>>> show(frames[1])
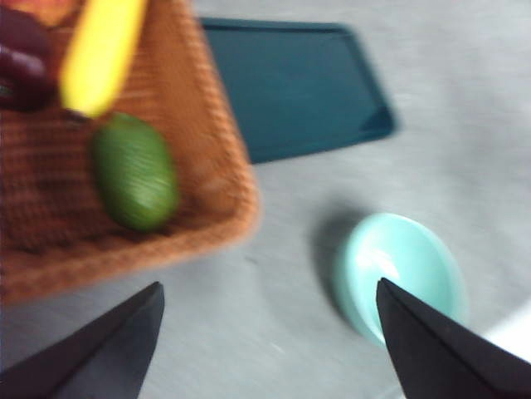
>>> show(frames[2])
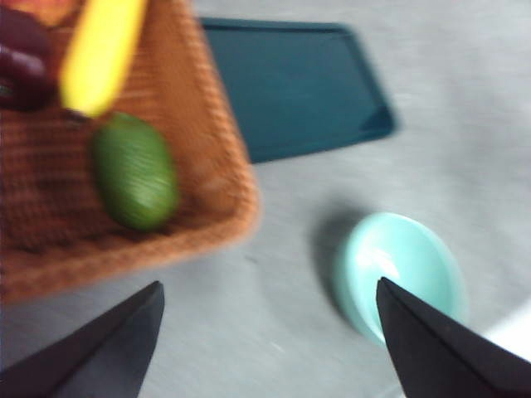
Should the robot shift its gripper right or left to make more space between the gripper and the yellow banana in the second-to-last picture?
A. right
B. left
A
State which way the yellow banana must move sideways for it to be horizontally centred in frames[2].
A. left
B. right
B
